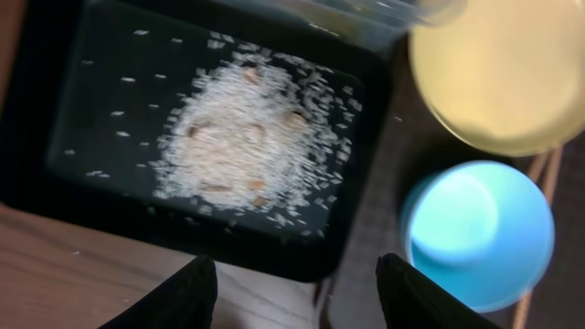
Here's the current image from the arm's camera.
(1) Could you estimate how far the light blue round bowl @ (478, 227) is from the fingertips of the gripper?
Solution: 255 mm
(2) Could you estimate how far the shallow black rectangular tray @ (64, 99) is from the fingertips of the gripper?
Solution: 261 mm
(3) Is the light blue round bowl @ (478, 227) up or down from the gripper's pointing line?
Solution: down
